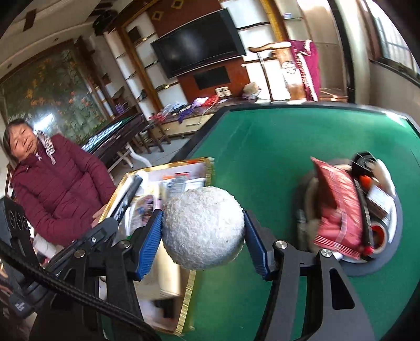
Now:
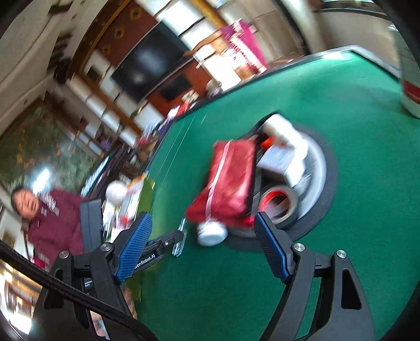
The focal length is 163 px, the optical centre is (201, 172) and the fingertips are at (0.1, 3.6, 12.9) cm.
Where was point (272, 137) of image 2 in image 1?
[373, 177]
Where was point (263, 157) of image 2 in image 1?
[370, 193]
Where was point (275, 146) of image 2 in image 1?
[375, 186]
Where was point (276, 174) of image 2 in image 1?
[380, 212]
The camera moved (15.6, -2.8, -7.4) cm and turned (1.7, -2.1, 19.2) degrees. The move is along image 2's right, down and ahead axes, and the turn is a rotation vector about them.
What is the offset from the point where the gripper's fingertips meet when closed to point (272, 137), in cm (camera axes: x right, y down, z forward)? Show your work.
In image 1: (373, 177)
Lens distortion: too large to triangulate
Depth by eye: about 19.7 cm
Right of the camera: about 9.5 cm
Down from the camera: about -4.6 cm
From the fingertips = (right, down, depth) - fingertips = (9.5, -4.6, 19.7) - (0.1, 3.6, 12.9) = (9.4, -8.2, 6.8) cm
Would closing now pinch that exact spot? no
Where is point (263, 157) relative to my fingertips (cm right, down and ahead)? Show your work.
In image 1: (370, 193)
Lens distortion: too large to triangulate
Depth by eye: about 19.0 cm
Right of the camera: about 7.7 cm
Down from the camera: about -1.8 cm
From the fingertips = (right, down, depth) - fingertips = (7.7, -1.8, 19.0) - (0.1, 3.6, 12.9) = (7.6, -5.4, 6.1) cm
Would closing now pinch that exact spot? no
